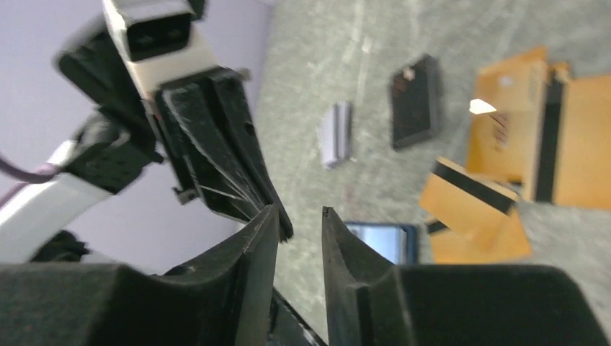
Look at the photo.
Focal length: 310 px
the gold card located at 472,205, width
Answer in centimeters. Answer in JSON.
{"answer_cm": 4.9}
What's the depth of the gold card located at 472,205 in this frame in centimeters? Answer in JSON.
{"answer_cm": 26.6}
